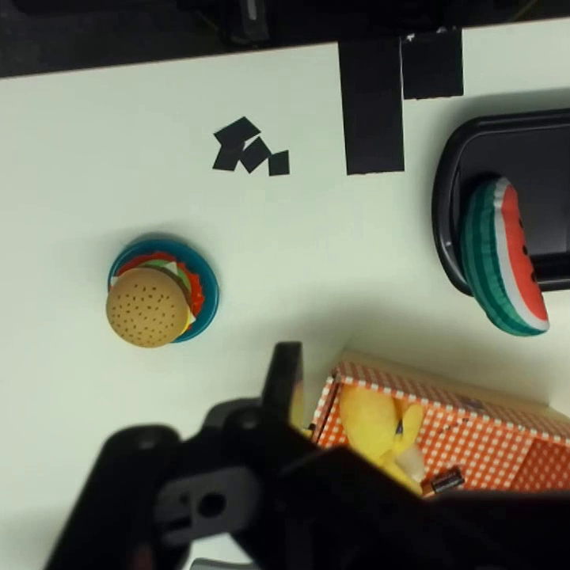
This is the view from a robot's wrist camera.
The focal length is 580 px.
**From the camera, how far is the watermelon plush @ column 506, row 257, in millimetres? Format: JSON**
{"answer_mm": 452}

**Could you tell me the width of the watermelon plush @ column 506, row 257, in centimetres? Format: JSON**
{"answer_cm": 5.2}

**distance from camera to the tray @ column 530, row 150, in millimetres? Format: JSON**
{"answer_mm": 495}

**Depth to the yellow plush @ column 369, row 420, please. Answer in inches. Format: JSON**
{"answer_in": 20.3}

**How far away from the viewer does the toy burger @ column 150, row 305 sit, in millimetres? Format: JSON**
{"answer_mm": 468}

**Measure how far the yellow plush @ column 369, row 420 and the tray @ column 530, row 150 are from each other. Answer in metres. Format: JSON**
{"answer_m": 0.272}

